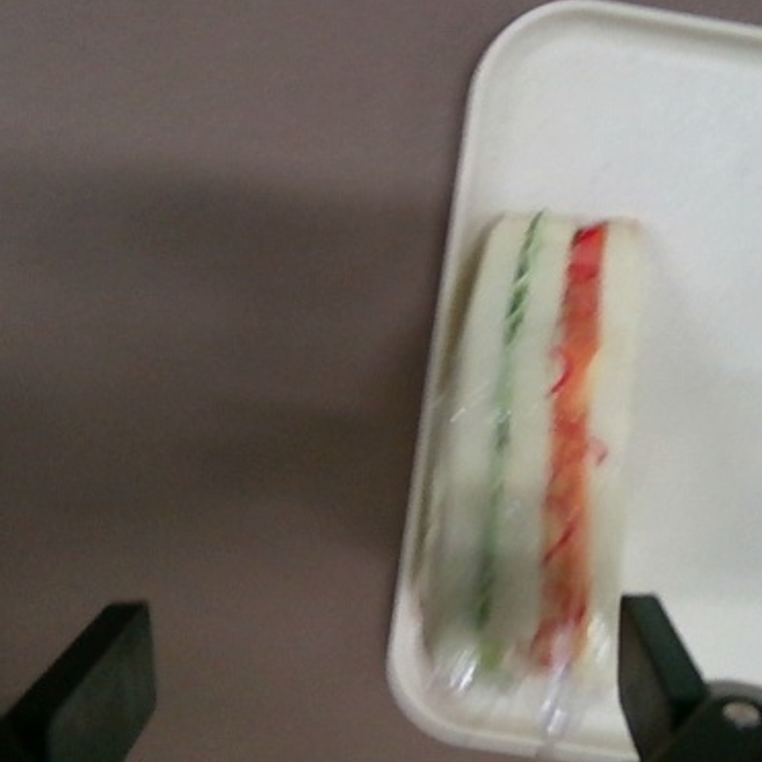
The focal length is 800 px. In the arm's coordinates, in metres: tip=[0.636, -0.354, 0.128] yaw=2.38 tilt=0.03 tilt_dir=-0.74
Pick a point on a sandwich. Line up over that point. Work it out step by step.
Sandwich: pixel (541, 456)
Where the gripper would land: (455, 497)
Error right in the image ≈ 0.024 m
Error up in the image ≈ 0.011 m
Image right, in the arm's axes = (cos(yaw), sin(yaw)) = (cos(2.38), sin(2.38)) = (-0.724, 0.690)
Image up, in the arm's axes = (-sin(yaw), cos(yaw)) = (-0.690, -0.724)
Move = error right * image right + error up * image up = 0.024 * (-0.724, 0.690) + 0.011 * (-0.690, -0.724) = (-0.025, 0.009) m
Goal = tip + move = (0.636, -0.354) + (-0.025, 0.009) = (0.611, -0.345) m
Distance to move = sqrt((-0.025)^2 + 0.009^2) = 0.027 m
Lined up before moving (within 0.02 m)? 0.027 >= 0.02, so no
